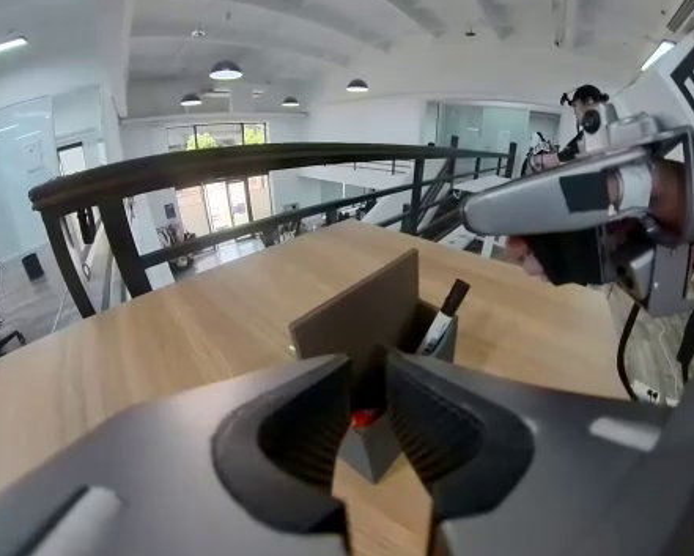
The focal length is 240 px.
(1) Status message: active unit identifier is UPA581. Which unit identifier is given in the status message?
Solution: The unit identifier given in the status message is UPA581.
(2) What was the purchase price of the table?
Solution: The price of the table cannot be determined from the photo.
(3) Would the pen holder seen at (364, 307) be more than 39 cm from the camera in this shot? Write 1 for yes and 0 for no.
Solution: 0
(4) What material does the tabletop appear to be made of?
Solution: The tabletop appears to be made of wood or a wood-look laminate.
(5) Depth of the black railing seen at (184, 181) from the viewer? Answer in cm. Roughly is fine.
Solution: 50 cm
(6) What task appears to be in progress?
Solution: Handling a desk organizer with grippers
